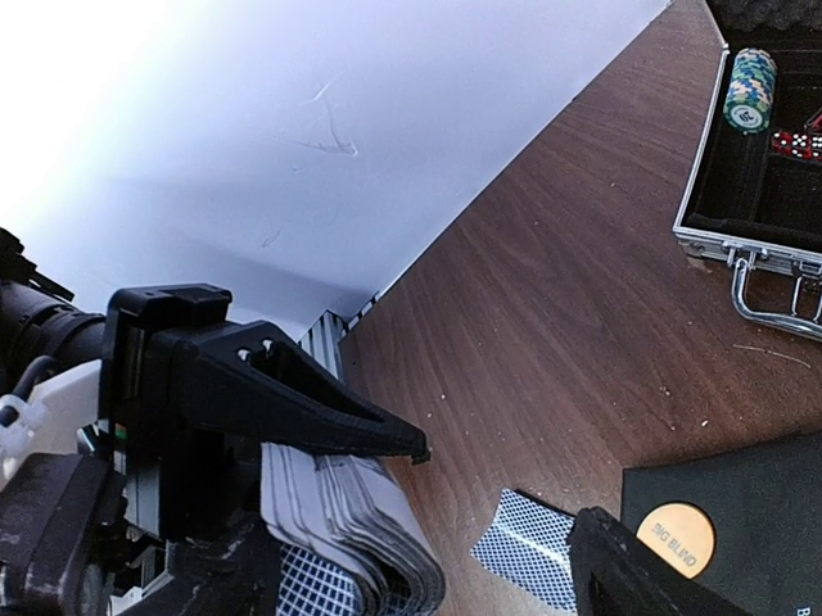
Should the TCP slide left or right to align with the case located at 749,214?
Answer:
From what I can see, right.
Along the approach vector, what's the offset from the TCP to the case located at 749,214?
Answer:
About 0.178 meters, forward only.
